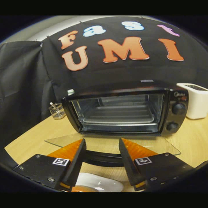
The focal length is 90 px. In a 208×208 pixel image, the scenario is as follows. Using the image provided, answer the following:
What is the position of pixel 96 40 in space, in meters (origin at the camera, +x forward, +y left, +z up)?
(0.620, 0.059, 0.618)

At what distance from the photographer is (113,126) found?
292 millimetres

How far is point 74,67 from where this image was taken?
810mm

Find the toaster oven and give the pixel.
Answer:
(125, 111)

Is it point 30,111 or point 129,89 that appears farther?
point 30,111

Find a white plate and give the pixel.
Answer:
[100,182]

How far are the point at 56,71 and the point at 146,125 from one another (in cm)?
100.6

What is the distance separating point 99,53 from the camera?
0.69 m

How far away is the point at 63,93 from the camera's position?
100.6cm

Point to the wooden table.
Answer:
(204,136)

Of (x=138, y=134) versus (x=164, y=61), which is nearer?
(x=138, y=134)

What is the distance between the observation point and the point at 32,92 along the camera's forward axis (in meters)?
0.76

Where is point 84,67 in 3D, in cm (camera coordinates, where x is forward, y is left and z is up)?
(78.7, 17.2, 38.5)

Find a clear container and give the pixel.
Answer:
(57, 111)

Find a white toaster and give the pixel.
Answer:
(198,101)

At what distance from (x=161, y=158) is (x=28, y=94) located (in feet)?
3.46

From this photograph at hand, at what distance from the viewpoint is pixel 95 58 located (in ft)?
2.37

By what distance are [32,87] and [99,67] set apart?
71.1 cm

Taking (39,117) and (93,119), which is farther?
(39,117)

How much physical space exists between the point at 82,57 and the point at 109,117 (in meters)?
0.71

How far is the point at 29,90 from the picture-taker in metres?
0.72

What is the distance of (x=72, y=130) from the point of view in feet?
1.31
